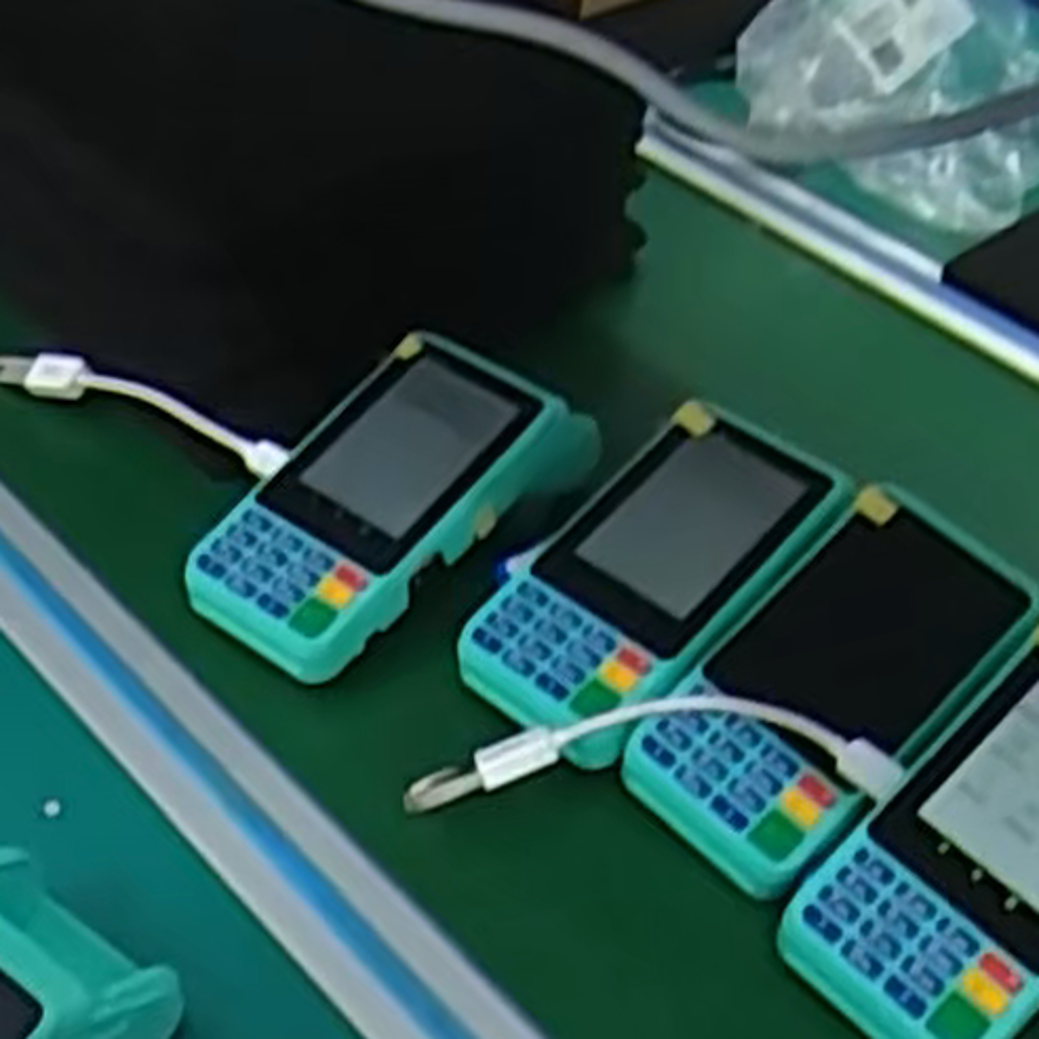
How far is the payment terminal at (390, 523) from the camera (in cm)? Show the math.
Endpoints: (250, 649), (526, 378)
Real size ≈ 15.2 cm
Size in pixels = √((526 − 250)² + (649 − 378)²) = 387 px
Focal length ≈ 1570 px
Distance = focal length × real size ÷ size in pixels = 1570 × 15.2 ÷ 387 = 61.7 cm
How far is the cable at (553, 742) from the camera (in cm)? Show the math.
Endpoints: (407, 789), (905, 770)
Real size ≈ 17.1 cm
Size in pixels = √((905 − 407)² + (789 − 770)²) = 498 px
Distance = focal length × real size ÷ size in pixels = 1570 × 17.1 ÷ 498 = 53.9 cm
